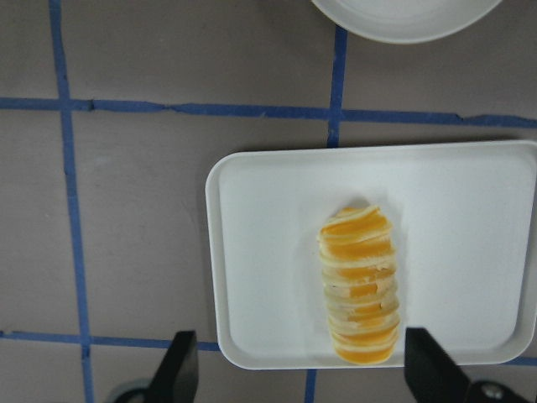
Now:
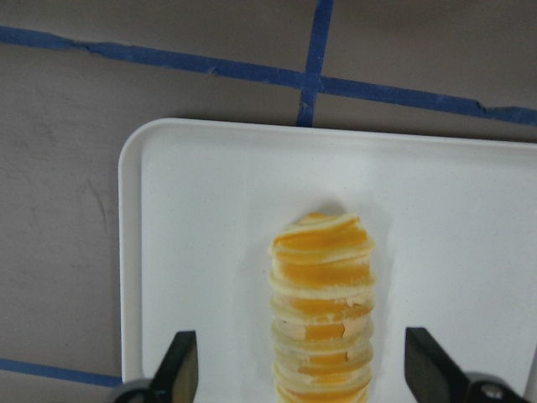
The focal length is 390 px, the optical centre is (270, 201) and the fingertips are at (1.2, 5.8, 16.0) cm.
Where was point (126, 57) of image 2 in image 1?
[202, 112]
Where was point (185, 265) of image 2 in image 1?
[255, 254]
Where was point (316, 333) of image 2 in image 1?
[357, 291]
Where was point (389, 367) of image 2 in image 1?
[412, 314]
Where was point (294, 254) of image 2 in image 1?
[336, 238]
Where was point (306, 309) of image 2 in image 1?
[349, 275]
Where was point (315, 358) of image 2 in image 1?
[358, 309]
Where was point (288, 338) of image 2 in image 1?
[337, 297]
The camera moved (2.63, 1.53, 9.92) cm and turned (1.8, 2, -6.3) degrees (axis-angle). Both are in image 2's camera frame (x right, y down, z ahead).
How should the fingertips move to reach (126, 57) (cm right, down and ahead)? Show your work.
Same point in image 1: (202, 112)
Lens distortion: small
With the camera's turn undone = (202, 112) rotated by (-1.8, -2, 6.3) degrees = (198, 117)
Shift in x = 198 - 126 = 72 px
Pixels from centre = 198 - 270 = -72 px
Depth = (focal length * move right - pixels from centre * move ahead) / shift = (390 * 2.63 - (-72) * 9.92) / 72 = (1025.7 - (-714.24)) / 72 = 1739.94 / 72 = 24.2 cm
Right of the camera = (x - centre x) * depth / focal length = (126 - 270) * 24.2 / 390 = -8.9 cm
Down from the camera = (y - centre y) * depth / focal length = (57 - 201) * 24.2 / 390 = -8.9 cm
From the fingertips = (right, down, depth) - fingertips = (-8.9, -8.9, 24.2) - (1.2, 5.8, 16.0) = (-10.1, -14.7, 8.2) cm
Between the fingers? no
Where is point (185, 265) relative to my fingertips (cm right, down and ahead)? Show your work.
Same point in image 1: (255, 254)
Lens distortion: small
With the camera's turn undone = (255, 254) rotated by (-1.8, -2, 6.3) degrees = (235, 264)
Shift in x = 235 - 185 = 50 px
Pixels from centre = 235 - 270 = -35 px
Depth = (focal length * move right - pixels from centre * move ahead) / shift = (390 * 2.63 - (-35) * 9.92) / 50 = (1025.7 - (-347.2)) / 50 = 1372.9 / 50 = 27.5 cm
Right of the camera = (x - centre x) * depth / focal length = (185 - 270) * 27.5 / 390 = -6.0 cm
Down from the camera = (y - centre y) * depth / focal length = (265 - 201) * 27.5 / 390 = 4.5 cm
From the fingertips = (right, down, depth) - fingertips = (-6.0, 4.5, 27.5) - (1.2, 5.8, 16.0) = (-7.2, -1.3, 11.5) cm
Between the fingers? no
